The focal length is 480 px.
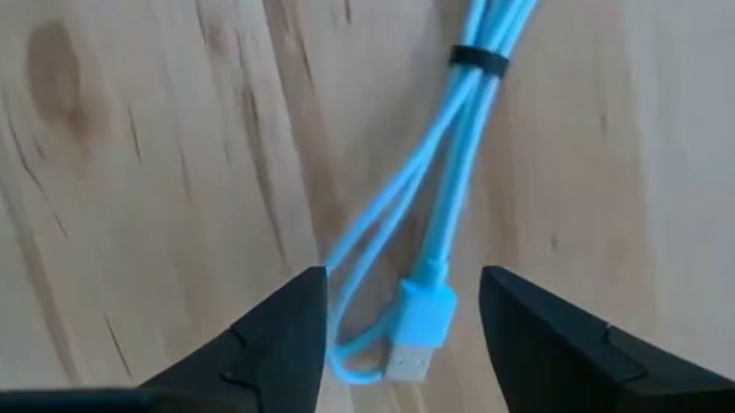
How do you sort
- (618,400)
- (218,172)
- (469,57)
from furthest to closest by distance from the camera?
(218,172) → (469,57) → (618,400)

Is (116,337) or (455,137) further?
(116,337)

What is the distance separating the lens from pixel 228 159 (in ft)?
0.446

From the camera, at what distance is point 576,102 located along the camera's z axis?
0.122 m

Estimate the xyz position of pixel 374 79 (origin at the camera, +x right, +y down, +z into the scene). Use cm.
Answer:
(0.2, -3.4, 12.7)

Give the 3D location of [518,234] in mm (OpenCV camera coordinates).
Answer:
(41, 8, 130)

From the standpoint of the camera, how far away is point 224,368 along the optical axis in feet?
0.203

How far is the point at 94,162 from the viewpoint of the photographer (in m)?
0.141

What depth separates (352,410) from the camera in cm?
14.6

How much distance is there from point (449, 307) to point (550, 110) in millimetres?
58

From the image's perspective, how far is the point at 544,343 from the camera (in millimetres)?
75

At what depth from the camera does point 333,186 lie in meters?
0.134

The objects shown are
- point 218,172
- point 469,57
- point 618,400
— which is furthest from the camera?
point 218,172

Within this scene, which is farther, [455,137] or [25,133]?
[25,133]

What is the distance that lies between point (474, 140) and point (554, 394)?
0.214 feet

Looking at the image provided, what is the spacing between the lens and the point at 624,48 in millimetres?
118

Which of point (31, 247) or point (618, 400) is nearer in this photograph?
point (618, 400)

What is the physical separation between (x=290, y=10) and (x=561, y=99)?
0.247ft

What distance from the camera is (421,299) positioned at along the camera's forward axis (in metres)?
0.126

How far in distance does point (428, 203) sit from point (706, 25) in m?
0.081

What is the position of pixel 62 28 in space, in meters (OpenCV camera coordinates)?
(-0.088, -0.051, 0.135)

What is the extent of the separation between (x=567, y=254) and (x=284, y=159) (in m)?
0.083
